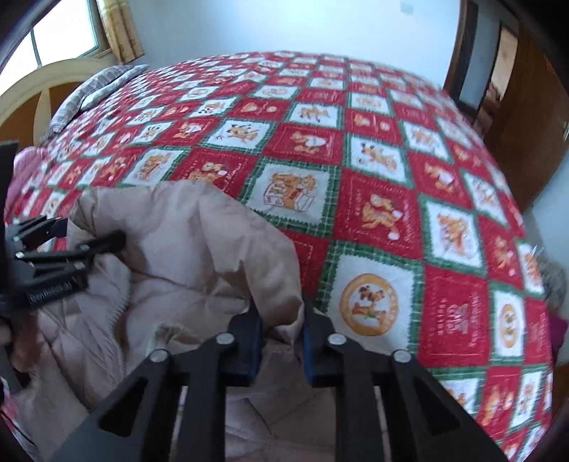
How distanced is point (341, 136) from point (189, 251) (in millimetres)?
262

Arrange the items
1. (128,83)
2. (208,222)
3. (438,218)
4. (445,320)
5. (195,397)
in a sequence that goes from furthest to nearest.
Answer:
1. (128,83)
2. (438,218)
3. (445,320)
4. (208,222)
5. (195,397)

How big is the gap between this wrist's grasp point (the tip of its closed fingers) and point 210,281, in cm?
4.9

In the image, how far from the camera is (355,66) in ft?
1.77

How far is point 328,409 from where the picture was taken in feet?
0.31

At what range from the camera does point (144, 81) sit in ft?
2.17

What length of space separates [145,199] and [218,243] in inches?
3.18

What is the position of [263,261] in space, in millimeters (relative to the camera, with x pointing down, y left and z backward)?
(9, 7, -103)

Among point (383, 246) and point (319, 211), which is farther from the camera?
point (319, 211)

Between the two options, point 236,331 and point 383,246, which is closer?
point 236,331

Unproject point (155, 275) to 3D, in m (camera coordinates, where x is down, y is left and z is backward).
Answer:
(0.026, 0.096, -0.151)

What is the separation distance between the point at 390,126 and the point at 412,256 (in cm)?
24.8

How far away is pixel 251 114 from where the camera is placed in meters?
0.32

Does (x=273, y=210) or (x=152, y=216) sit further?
(x=273, y=210)

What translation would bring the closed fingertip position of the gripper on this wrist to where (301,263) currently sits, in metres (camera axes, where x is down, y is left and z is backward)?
(-0.018, -0.018, -0.053)

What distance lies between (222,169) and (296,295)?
0.644ft

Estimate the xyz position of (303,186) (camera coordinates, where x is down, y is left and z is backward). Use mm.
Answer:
(-59, -27, -226)

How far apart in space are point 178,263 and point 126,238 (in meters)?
0.05

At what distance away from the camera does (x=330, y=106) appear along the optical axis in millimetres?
332

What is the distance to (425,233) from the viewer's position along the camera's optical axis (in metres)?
0.19

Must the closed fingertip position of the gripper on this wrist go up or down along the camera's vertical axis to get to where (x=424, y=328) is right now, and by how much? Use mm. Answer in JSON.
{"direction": "down", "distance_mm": 37}

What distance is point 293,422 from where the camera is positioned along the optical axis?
9.3 cm

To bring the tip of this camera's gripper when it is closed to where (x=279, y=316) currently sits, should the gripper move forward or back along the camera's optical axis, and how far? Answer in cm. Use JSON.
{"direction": "back", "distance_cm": 3.1}

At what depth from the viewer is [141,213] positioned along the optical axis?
0.14 metres

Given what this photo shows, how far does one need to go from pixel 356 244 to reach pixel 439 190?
15.9cm

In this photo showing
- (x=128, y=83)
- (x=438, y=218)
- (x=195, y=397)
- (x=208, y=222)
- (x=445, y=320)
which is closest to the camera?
(x=195, y=397)

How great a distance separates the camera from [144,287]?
150mm
